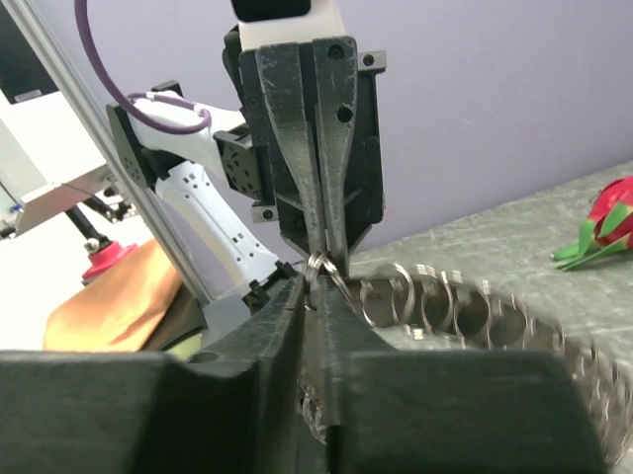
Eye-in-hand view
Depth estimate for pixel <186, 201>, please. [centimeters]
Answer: Somewhere near 51.5 cm.
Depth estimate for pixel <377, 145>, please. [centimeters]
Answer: Somewhere near 21.6 cm.
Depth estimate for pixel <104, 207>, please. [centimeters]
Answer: Somewhere near 127.7 cm.
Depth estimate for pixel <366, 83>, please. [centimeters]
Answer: Somewhere near 21.4 cm.
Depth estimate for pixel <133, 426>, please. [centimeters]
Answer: Somewhere near 3.8 cm.
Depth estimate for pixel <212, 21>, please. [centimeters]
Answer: Somewhere near 64.8 cm.
